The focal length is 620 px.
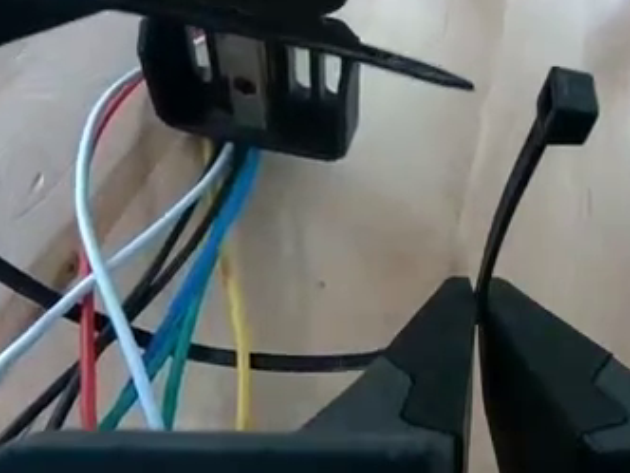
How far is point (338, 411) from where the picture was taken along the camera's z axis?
0.063 meters

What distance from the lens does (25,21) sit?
2.88 inches

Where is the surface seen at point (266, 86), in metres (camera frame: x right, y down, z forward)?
(-0.012, -0.039, 0.162)

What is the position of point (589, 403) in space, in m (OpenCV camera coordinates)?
(0.028, 0.017, 0.060)

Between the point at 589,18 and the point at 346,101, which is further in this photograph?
the point at 589,18

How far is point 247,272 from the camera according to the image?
172mm

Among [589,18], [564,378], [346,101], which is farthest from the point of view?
[589,18]

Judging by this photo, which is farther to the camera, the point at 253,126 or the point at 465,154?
the point at 465,154

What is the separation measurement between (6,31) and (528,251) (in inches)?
6.73

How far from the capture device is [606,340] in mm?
192

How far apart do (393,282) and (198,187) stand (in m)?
0.062

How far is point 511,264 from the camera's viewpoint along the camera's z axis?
0.198 metres

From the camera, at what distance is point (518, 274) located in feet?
0.646

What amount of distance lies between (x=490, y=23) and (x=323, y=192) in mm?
138

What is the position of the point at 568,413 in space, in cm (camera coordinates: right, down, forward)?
(2.5, 1.8, 5.9)

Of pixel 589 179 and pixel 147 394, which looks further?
pixel 589 179

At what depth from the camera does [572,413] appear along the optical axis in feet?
0.194

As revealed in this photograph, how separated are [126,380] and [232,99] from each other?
0.076 meters

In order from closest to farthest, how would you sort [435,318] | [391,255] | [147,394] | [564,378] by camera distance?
1. [564,378]
2. [435,318]
3. [147,394]
4. [391,255]

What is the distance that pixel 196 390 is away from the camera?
0.152m

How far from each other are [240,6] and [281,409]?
0.307ft

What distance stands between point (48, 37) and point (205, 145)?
0.190 ft

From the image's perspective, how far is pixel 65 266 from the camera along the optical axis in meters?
0.160
